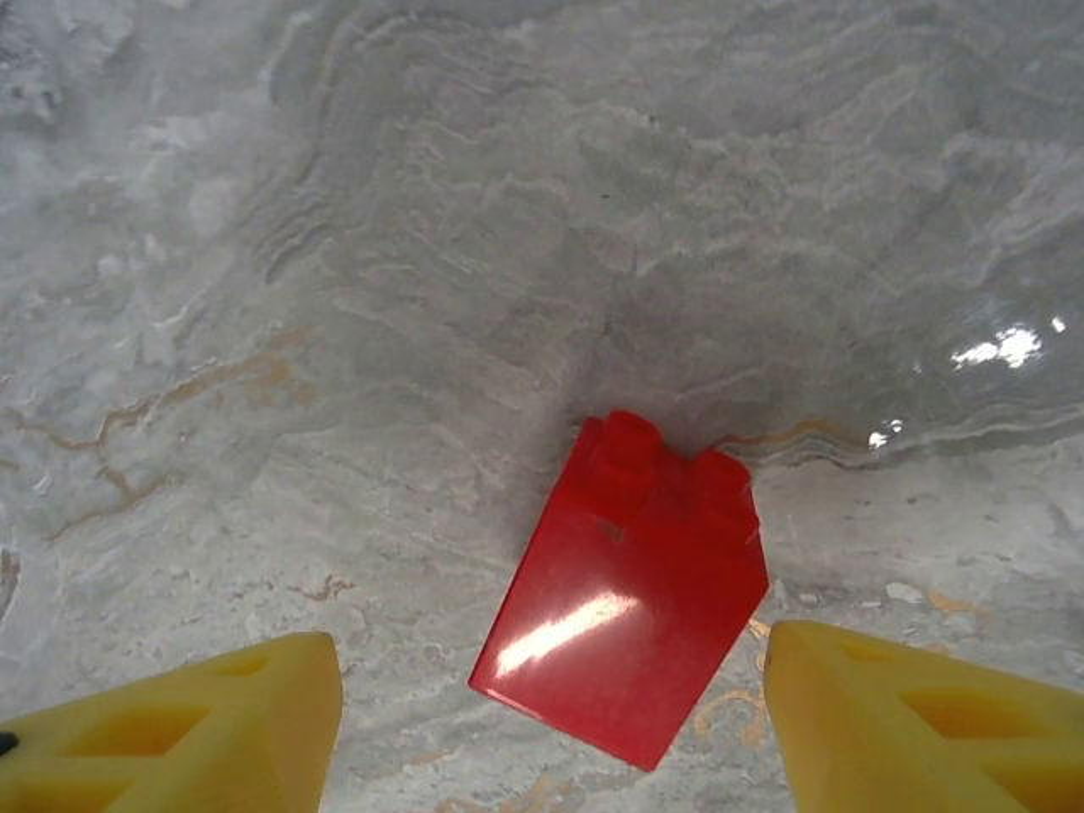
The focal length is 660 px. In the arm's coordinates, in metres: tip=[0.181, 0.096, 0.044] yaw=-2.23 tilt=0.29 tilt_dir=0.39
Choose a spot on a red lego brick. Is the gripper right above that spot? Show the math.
Red lego brick: at (624, 593)
Going straight down, the gripper lands at: (556, 646)
Offset right in the picture ≈ 0.009 m
Offset up in the picture ≈ 0.010 m
Picture right, in the arm's axes = (cos(yaw), sin(yaw)) = (cos(-2.23), sin(-2.23)) = (-0.612, -0.790)
Picture up, in the arm's axes = (-sin(yaw), cos(yaw)) = (0.790, -0.612)
Move = offset right · picture right + offset up · picture up = 0.009 · (-0.612, -0.790) + 0.010 · (0.790, -0.612) = (0.002, -0.013) m
New position = tip + move = (0.181, 0.096) + (0.002, -0.013) = (0.183, 0.083) m
Distance to move = √(0.002² + (-0.013)²) = 0.013 m
Lined up (within 0.02 m)? 0.013 < 0.02, so yes
